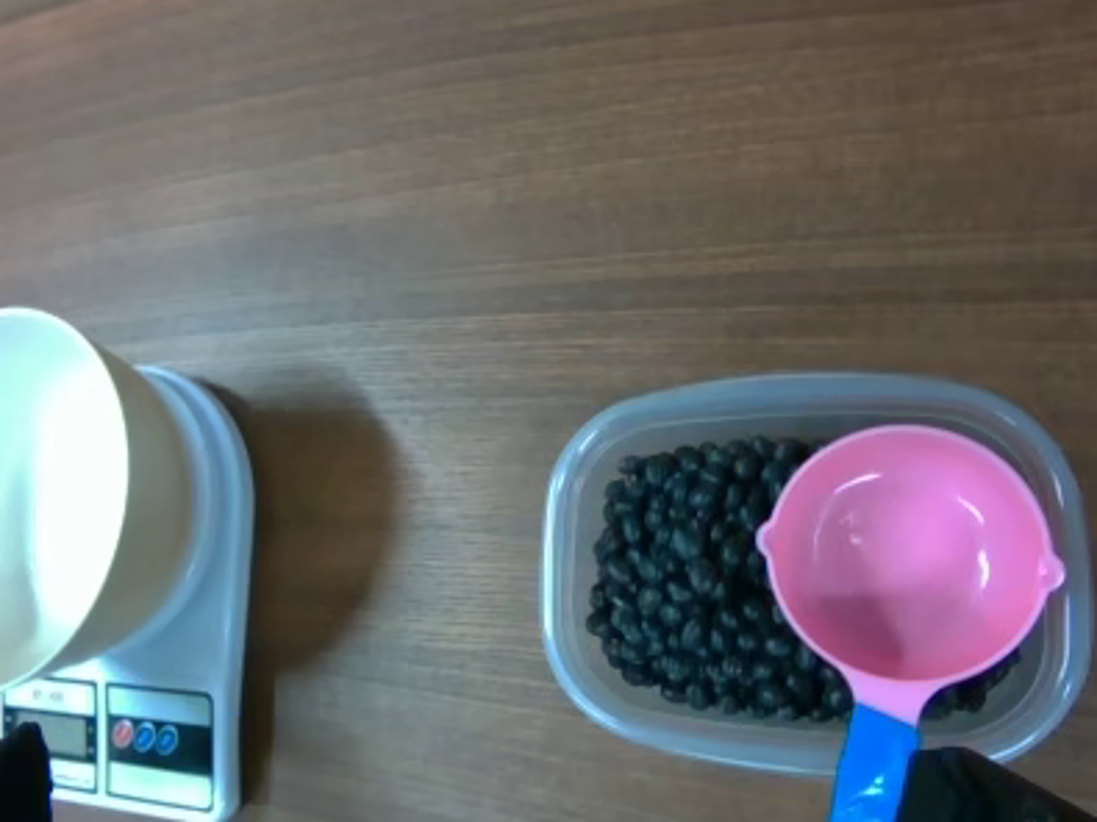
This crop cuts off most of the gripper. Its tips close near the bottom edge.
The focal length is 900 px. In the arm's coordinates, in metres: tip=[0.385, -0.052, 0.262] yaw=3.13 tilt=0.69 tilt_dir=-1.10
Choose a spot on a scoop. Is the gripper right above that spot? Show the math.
Scoop: at (901, 540)
Going straight down, the gripper lands at: (730, 674)
Gap right in the image ≈ 0.054 m
Gap up in the image ≈ 0.043 m
Image right, in the arm's axes = (cos(yaw), sin(yaw)) = (cos(3.13), sin(3.13)) = (-1.000, 0.012)
Image up, in the arm's axes = (-sin(yaw), cos(yaw)) = (-0.012, -1.000)
Move = gap right · image right + gap up · image up = 0.054 · (-1.000, 0.012) + 0.043 · (-0.012, -1.000) = (-0.055, -0.042) m
Target = tip + move = (0.385, -0.052) + (-0.055, -0.042) = (0.330, -0.094) m
Distance to move = √((-0.055)² + (-0.042)²) = 0.069 m
Lined up (within 0.02 m)? 0.069 ≥ 0.02, so no
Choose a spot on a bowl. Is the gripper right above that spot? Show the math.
Bowl: at (815, 406)
Going straight down, the gripper lands at: (730, 674)
Gap right in the image ≈ 0.031 m
Gap up in the image ≈ 0.085 m
Image right, in the arm's axes = (cos(yaw), sin(yaw)) = (cos(3.13), sin(3.13)) = (-1.000, 0.012)
Image up, in the arm's axes = (-sin(yaw), cos(yaw)) = (-0.012, -1.000)
Move = gap right · image right + gap up · image up = 0.031 · (-1.000, 0.012) + 0.085 · (-0.012, -1.000) = (-0.032, -0.085) m
Target = tip + move = (0.385, -0.052) + (-0.032, -0.085) = (0.353, -0.137) m
Distance to move = √((-0.032)² + (-0.085)²) = 0.091 m
Lined up (within 0.02 m)? 0.091 ≥ 0.02, so no
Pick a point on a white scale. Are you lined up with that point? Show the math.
White scale: at (137, 712)
Going straight down, the gripper lands at: (730, 674)
Gap right in the image ≈ -0.285 m
Gap up in the image ≈ -0.027 m
Image right, in the arm's axes = (cos(yaw), sin(yaw)) = (cos(3.13), sin(3.13)) = (-1.000, 0.012)
Image up, in the arm's axes = (-sin(yaw), cos(yaw)) = (-0.012, -1.000)
Move = gap right · image right + gap up · image up = -0.285 · (-1.000, 0.012) + (-0.027) · (-0.012, -1.000) = (0.285, 0.024) m
Target = tip + move = (0.385, -0.052) + (0.285, 0.024) = (0.670, -0.028) m
Distance to move = √(0.285² + 0.024²) = 0.286 m
Lined up (within 0.02 m)? 0.286 ≥ 0.02, so no
